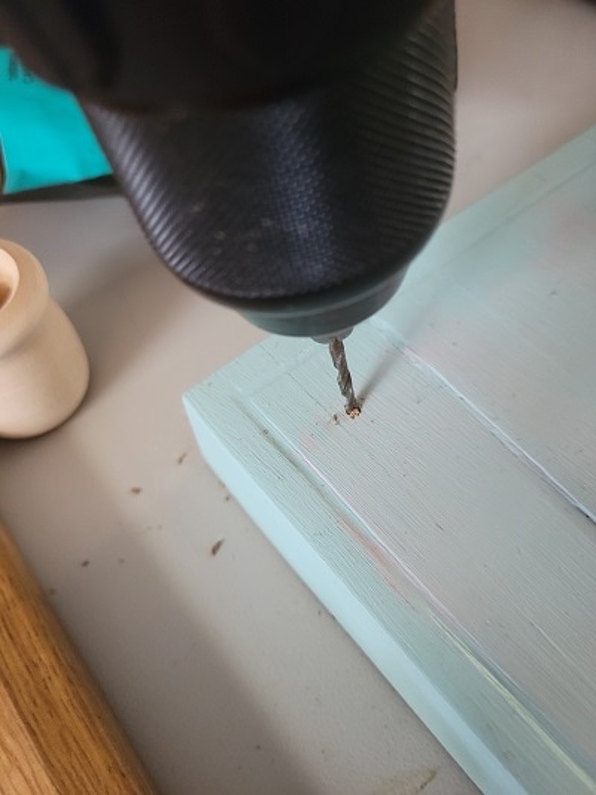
Q1. How far back from the lens is the spot at (189, 132)?
A1. 23.0 centimeters

Q2. How distant is the spot at (111, 533) from the spot at (146, 330)?
A2. 8.4 centimeters

Q3. The metal drill bit is how far from the camera?
A3. 36.0 centimeters

Q4. Guess how far the spot at (501, 579) is from the lens.
A4. 34.7 centimeters

Q5. Depth estimate for the spot at (146, 330), please.
A5. 45.6 centimeters

Q6. Straight-line distance, the spot at (501, 579) to the metal drill bit near (343, 376)?
A6. 7.2 centimeters

